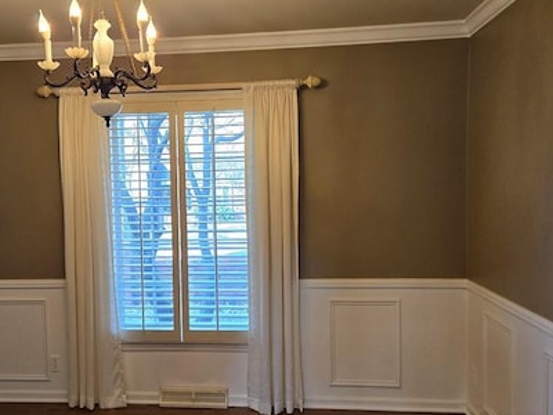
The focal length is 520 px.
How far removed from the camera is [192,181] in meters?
3.63

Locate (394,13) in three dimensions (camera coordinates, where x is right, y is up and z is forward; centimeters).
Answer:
(70, 116, 333)

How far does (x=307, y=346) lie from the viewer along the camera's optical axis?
146 inches

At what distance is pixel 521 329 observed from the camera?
112 inches

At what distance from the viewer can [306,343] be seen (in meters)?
3.70

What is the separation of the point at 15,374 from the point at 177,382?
1229 millimetres

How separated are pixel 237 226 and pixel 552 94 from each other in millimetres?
1956

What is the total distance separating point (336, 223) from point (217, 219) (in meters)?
0.82

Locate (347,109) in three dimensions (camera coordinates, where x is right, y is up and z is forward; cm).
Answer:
(47, 65, 367)

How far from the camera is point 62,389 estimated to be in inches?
146

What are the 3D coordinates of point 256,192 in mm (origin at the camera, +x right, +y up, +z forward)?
(-143, 95, 3559)

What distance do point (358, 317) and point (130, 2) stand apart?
2.49 m

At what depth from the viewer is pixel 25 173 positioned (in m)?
3.64

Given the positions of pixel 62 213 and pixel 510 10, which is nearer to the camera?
pixel 510 10

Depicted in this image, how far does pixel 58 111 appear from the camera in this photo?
3572 mm

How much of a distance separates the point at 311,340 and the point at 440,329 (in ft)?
2.85

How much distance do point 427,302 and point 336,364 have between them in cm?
76

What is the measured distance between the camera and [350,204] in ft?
12.1

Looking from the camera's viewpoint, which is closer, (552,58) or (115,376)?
(552,58)

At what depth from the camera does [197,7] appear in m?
3.01
